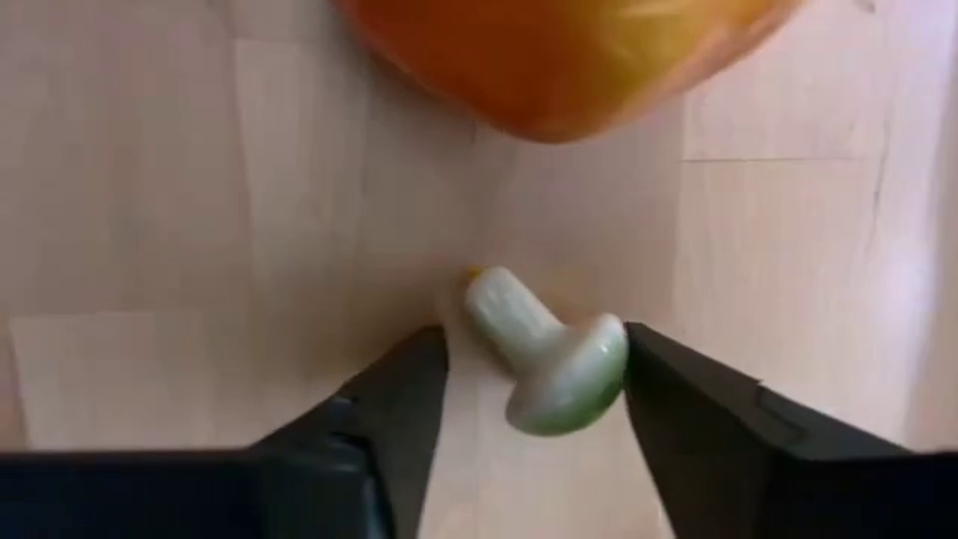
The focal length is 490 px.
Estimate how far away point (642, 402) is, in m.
0.093
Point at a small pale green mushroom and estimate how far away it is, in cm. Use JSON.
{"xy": [542, 357], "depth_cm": 9.2}
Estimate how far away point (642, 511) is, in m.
0.123
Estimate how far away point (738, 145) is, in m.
0.109
